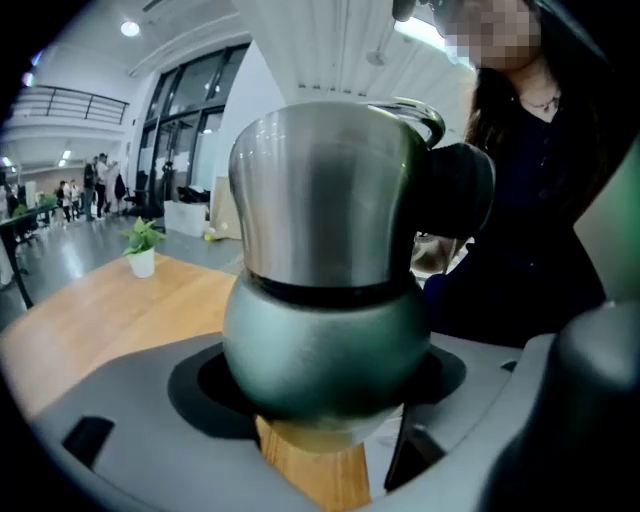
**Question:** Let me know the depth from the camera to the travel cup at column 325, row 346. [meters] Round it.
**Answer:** 0.05

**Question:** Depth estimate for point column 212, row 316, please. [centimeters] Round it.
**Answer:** 32

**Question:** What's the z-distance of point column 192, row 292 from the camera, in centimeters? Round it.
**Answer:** 37

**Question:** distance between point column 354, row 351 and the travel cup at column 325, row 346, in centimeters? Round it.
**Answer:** 1

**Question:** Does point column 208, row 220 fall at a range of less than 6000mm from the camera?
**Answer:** yes

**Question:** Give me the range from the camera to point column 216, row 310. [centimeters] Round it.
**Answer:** 34

